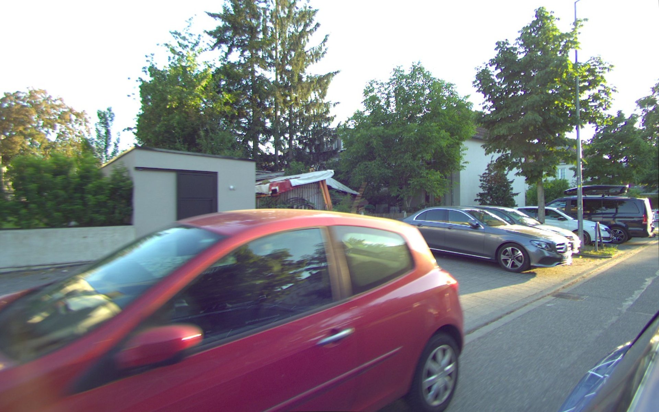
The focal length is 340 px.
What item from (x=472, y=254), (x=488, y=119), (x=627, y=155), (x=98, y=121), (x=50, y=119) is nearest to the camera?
(x=472, y=254)

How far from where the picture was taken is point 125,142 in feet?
58.7

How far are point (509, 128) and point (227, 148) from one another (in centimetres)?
1478

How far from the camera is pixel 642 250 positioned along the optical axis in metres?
11.4

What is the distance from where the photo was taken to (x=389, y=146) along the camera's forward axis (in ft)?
59.5

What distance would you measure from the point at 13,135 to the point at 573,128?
182ft

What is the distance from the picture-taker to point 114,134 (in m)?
17.1

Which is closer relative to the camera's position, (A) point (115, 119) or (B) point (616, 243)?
(B) point (616, 243)

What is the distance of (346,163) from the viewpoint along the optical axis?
67.4ft

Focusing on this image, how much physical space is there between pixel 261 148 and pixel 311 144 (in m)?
4.24

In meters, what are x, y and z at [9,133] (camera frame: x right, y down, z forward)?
(-38.65, -8.12, 41.78)

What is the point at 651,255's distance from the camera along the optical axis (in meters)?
10.2

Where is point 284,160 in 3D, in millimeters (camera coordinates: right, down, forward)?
(-3718, -3591, 30772)

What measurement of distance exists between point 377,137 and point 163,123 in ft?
38.6

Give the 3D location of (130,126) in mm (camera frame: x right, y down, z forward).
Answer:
(-12088, -4533, 21209)

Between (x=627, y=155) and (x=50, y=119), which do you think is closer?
(x=627, y=155)

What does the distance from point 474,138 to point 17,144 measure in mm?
54177

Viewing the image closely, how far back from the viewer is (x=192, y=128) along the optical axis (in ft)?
65.2

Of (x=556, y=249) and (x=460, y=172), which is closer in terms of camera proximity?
(x=556, y=249)

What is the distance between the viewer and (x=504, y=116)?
1253cm

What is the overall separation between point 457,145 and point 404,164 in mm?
5407

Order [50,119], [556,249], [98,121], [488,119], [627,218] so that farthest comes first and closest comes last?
[50,119]
[98,121]
[627,218]
[488,119]
[556,249]

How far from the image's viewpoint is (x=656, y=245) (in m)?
13.1
